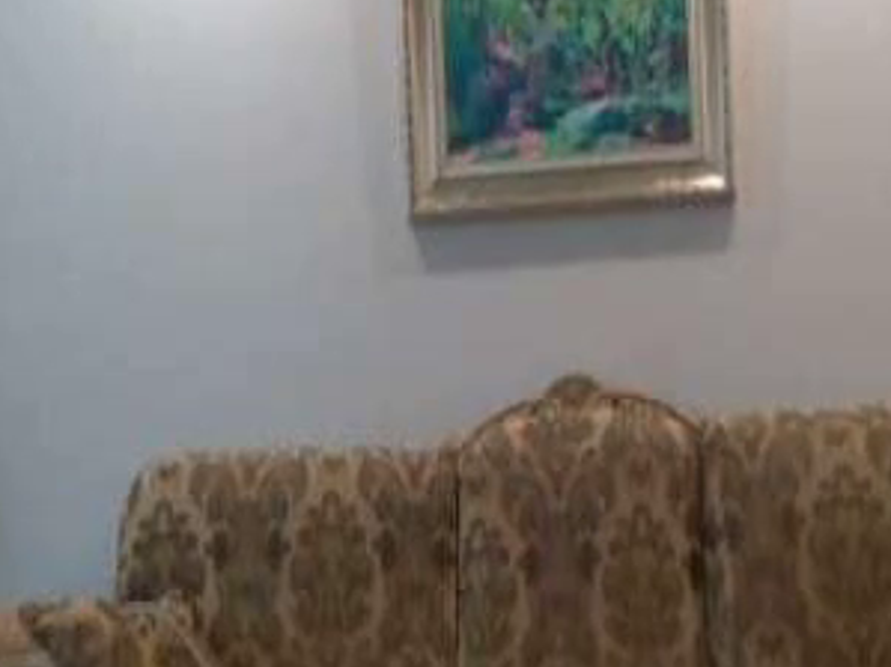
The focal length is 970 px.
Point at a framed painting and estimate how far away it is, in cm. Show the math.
Position in the image: (567, 43)
Edge pixels: (407, 38), (723, 23)
Span in the image = √((723 - 407)² + (38 - 23)²) = 316 px
True span ≈ 76.7 cm
Distance = focal length × true span / span in the image = 970 × 76.7 / 316 = 235.4 cm
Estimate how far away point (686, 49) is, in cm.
235.0
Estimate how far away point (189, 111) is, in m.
2.387
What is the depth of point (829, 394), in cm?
235.9
